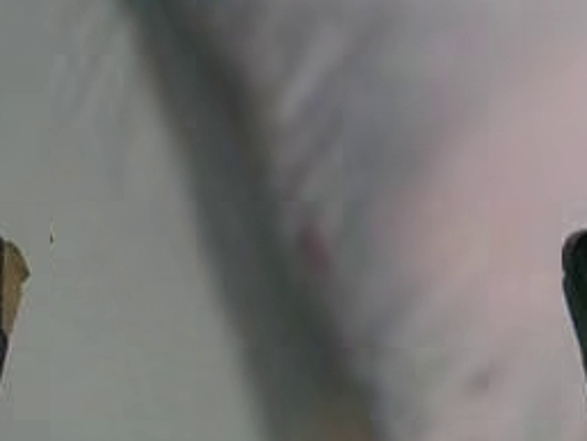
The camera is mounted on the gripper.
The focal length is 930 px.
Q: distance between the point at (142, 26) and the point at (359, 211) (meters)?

0.292 m

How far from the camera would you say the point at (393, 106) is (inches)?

13.6 in

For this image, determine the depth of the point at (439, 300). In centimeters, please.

31.4 cm

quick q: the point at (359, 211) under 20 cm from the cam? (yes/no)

No

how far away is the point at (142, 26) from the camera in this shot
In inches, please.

22.8 in

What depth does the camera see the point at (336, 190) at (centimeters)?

35.1 cm

